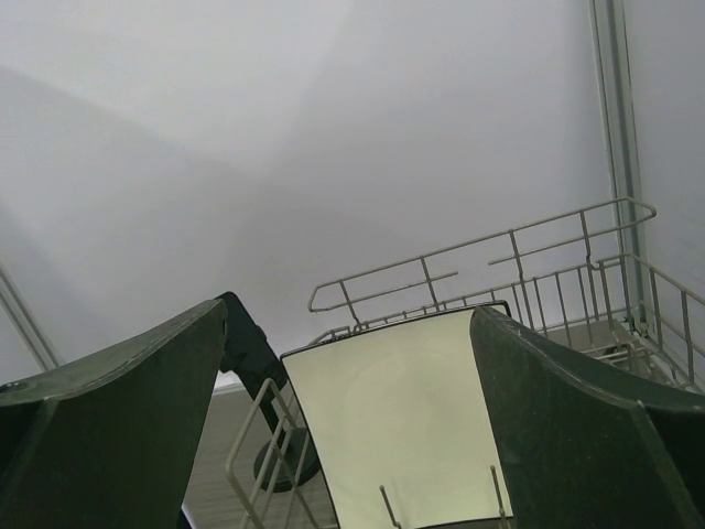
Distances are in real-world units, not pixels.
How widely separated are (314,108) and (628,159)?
1.616 ft

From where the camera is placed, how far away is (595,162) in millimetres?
678

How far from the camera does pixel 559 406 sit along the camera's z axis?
0.276 ft

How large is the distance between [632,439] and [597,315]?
708 mm

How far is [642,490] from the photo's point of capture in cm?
6.2

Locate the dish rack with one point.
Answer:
(485, 249)

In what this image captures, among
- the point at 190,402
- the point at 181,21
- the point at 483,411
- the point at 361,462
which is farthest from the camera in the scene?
the point at 181,21

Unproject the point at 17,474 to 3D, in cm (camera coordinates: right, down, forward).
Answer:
(-4.8, 3.0, 6.1)

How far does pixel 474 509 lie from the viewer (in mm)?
416

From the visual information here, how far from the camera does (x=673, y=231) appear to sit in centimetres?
57.9

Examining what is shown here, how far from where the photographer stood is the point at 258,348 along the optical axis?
0.58m

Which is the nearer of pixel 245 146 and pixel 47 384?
pixel 47 384

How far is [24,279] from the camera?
907 millimetres

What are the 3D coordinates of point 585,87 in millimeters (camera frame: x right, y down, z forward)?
(348, -265, 642)

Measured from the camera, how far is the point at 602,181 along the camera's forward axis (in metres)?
0.69

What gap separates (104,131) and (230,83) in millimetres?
259

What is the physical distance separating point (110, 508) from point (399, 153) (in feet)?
2.24

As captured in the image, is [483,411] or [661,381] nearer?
[483,411]
